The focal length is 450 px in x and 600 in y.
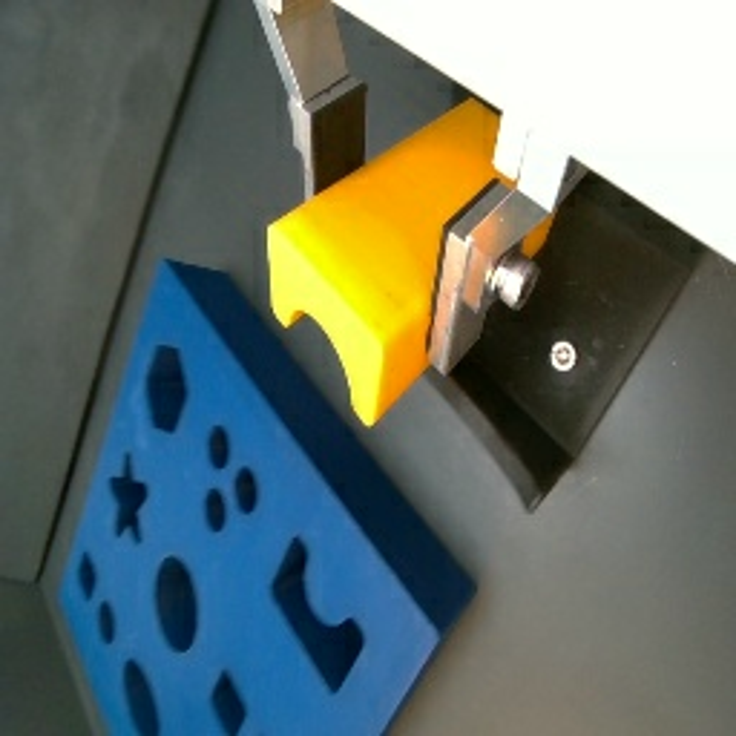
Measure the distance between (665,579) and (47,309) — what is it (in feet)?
1.457

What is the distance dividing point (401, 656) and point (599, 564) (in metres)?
0.090

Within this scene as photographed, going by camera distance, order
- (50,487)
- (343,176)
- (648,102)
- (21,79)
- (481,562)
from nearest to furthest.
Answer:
(648,102)
(343,176)
(481,562)
(21,79)
(50,487)

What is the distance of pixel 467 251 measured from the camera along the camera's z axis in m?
0.105

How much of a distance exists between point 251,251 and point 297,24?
191 mm

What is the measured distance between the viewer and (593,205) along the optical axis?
0.187 m

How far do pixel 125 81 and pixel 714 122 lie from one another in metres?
0.373

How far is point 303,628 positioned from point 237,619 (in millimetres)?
41

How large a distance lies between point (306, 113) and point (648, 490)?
0.170m

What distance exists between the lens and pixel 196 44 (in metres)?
0.332

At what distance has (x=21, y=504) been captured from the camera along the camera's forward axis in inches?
17.04

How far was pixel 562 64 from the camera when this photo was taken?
0.223 feet

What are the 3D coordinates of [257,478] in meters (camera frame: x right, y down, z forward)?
(-0.053, 0.042, 0.232)

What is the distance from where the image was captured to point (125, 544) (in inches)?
11.68

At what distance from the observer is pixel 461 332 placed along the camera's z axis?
12.3 cm

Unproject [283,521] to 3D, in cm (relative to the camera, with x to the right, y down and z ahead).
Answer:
(-3.8, 5.6, 22.2)

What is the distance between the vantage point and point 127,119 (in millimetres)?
336

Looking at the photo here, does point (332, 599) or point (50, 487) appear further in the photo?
point (50, 487)

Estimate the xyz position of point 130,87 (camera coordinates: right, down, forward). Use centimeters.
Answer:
(-16.9, -15.7, 32.9)

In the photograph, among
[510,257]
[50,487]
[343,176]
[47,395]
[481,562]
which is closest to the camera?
[510,257]

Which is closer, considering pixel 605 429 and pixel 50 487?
pixel 605 429

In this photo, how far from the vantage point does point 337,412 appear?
0.873 ft

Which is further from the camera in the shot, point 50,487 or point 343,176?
point 50,487
